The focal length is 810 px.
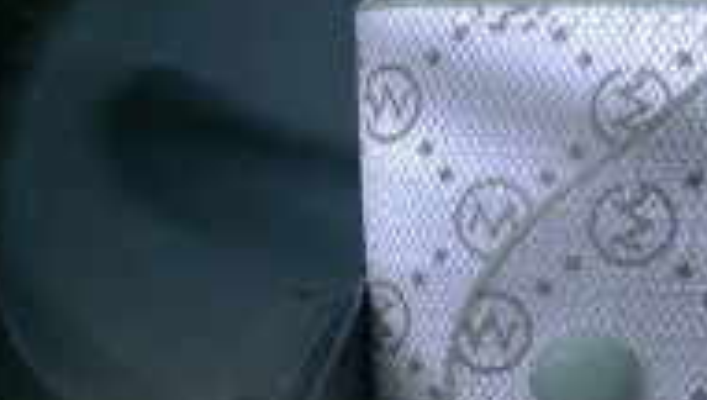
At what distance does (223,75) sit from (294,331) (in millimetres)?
147

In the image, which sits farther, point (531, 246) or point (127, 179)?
point (127, 179)

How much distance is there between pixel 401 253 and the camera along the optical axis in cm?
8.4

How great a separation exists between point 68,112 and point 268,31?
0.260ft

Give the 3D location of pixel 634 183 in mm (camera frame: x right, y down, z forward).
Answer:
(27, -2, 73)

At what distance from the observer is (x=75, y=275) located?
0.808ft

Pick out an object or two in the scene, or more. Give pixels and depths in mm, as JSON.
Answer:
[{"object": "grey monogram key pouch", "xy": [627, 372], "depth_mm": 74}]

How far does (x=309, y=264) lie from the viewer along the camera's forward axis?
192mm

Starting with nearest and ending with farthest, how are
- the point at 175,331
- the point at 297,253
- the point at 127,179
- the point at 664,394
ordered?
the point at 664,394 < the point at 297,253 < the point at 175,331 < the point at 127,179

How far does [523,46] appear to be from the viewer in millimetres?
76

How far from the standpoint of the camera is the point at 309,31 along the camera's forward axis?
0.205 metres

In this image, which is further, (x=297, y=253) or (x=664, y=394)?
(x=297, y=253)

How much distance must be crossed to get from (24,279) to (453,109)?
0.696 ft

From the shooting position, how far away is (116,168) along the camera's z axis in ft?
0.795

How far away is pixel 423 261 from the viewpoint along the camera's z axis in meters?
0.082

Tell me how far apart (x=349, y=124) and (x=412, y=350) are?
113mm

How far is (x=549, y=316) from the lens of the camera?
7.7 centimetres

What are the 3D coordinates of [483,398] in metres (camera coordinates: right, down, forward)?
(0.013, 0.020, 0.080)
